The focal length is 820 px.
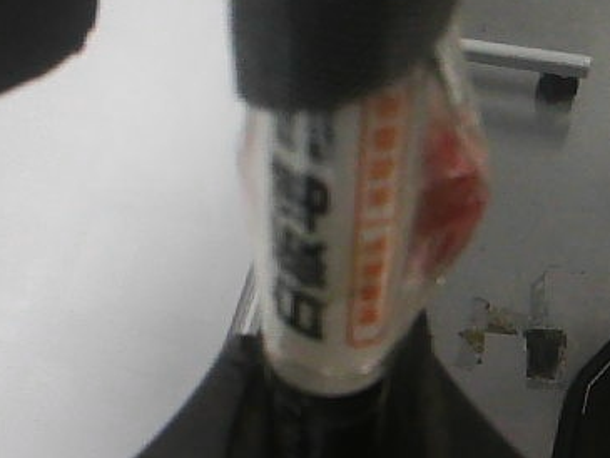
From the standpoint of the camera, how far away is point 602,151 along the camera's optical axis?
1.201 metres

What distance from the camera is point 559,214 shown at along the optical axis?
3.856 feet

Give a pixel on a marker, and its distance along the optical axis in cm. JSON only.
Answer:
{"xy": [336, 263], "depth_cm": 8.7}

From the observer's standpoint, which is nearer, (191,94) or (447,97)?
(447,97)

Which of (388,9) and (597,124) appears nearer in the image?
(388,9)

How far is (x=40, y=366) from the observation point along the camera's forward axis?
0.356 metres

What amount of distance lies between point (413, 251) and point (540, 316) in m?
1.085

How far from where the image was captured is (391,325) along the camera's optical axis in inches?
3.77

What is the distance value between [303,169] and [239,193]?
339 mm

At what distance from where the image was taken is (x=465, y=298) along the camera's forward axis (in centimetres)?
115.8

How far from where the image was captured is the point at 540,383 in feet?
3.574

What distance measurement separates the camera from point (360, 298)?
0.090 m

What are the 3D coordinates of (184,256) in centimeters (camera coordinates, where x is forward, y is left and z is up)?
(39.7, 5.8, -1.3)

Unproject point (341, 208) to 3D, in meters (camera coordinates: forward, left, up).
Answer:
(0.082, -0.004, 0.002)

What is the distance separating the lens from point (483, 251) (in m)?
1.179

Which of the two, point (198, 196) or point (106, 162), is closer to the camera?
point (106, 162)

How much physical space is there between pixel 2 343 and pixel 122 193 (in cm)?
8.2

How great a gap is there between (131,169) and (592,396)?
2.440ft
